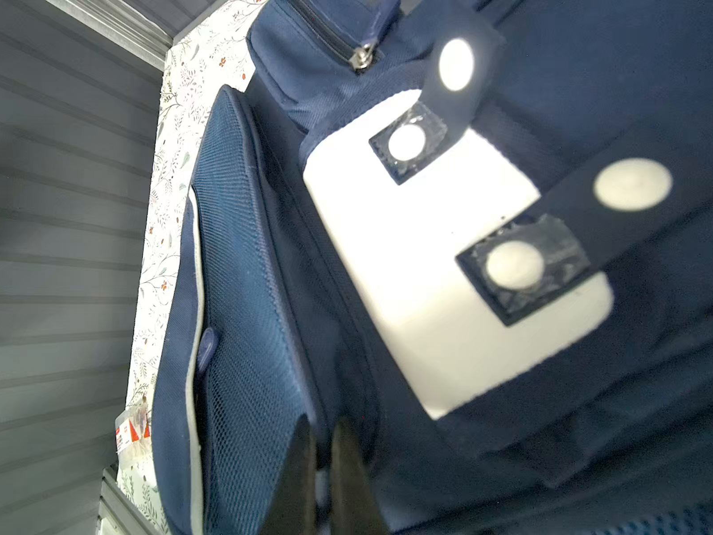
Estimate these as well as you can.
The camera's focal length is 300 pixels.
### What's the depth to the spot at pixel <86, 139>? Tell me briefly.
I'd estimate 0.452m.

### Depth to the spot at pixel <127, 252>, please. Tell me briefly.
It's 0.505m away.

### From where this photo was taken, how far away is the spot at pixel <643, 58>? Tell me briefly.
Approximately 0.087m.

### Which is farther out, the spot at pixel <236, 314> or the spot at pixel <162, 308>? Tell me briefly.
The spot at pixel <162, 308>.

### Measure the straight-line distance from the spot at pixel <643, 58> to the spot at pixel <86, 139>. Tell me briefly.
Approximately 0.656m.

